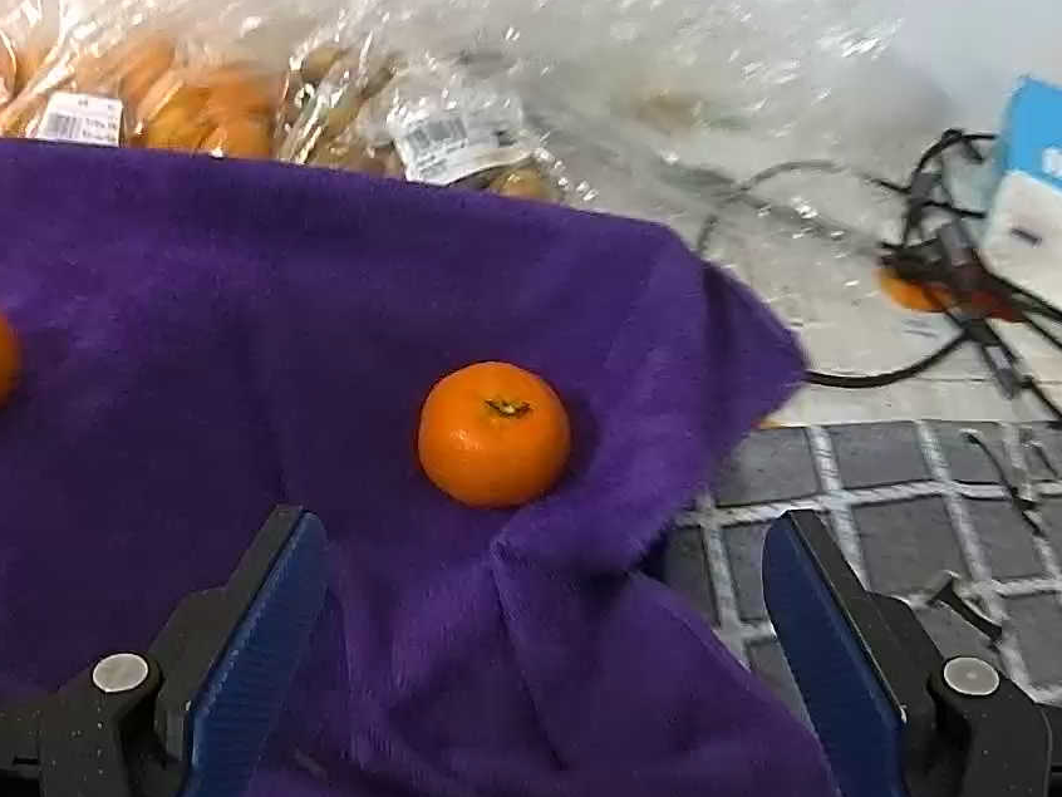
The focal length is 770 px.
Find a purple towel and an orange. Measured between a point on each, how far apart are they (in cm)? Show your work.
Purple towel: at (512, 726), depth ≈ 17.0 cm
Orange: at (491, 426), depth ≈ 20.4 cm
Gap in the image plane ≈ 7.1 cm
Depth gap = 20.4 − 17.0 = 3.4 cm
Straight-line distance = √(gap in the image plane² + depth gap²) = √(7.1² + 3.4²) = 7.9 cm
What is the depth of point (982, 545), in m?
0.219
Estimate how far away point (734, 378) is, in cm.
26.0
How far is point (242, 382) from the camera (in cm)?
24.3
